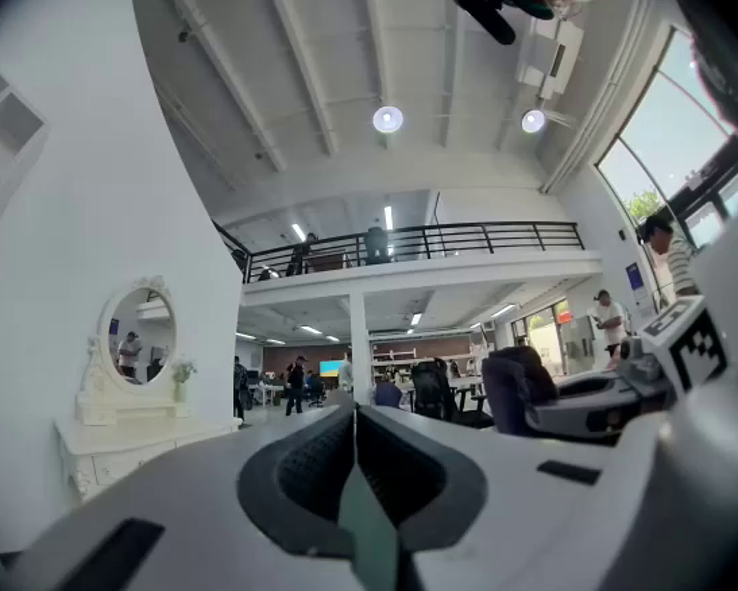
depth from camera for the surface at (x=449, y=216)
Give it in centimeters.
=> I'd estimate 471.4 cm.
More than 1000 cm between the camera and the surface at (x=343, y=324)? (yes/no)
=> No.
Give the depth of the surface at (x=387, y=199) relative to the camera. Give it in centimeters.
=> I'd estimate 521.8 cm.
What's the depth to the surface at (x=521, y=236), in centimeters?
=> It's about 389.2 cm away.
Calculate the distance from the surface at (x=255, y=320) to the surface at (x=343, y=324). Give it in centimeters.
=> That's roughly 268.5 cm.
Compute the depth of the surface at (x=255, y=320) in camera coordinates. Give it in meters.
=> That's 5.416 m.
